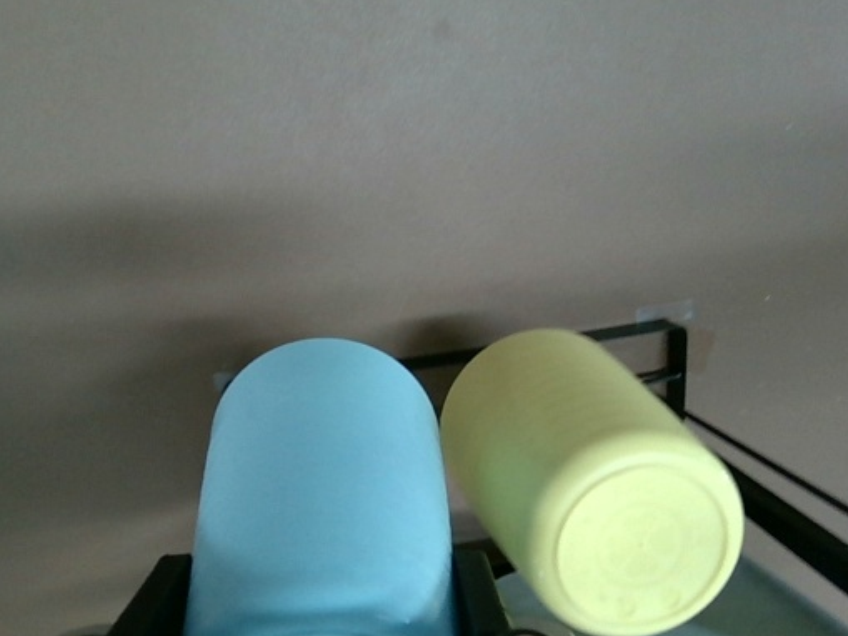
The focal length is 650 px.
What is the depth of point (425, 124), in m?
0.28
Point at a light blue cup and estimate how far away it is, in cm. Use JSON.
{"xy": [320, 620], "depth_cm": 11.7}
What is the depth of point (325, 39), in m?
0.27
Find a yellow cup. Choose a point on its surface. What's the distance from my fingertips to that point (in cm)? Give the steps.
Where the fingertips would meet: at (324, 580), depth ≈ 16.4 cm
Yellow cup: at (587, 480), depth ≈ 16.3 cm
Ahead = object depth − fingertip depth = 16.3 − 16.4 = -0.1 cm
Right of the fingertips ≈ 6.7 cm
Down from the fingertips ≈ -2.6 cm
Total distance = √(ahead² + right² + down²) = √((-0.1)² + 6.7² + (-2.6)²) = 7.2 cm
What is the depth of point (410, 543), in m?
0.14
